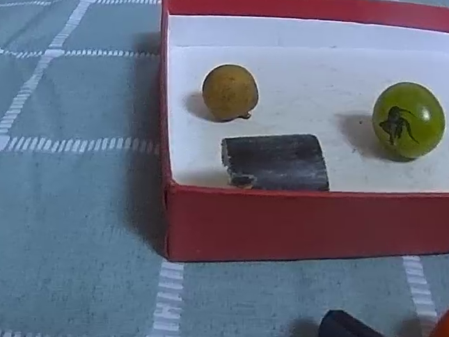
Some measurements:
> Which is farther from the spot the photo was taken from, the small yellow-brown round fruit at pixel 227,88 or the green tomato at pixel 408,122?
The small yellow-brown round fruit
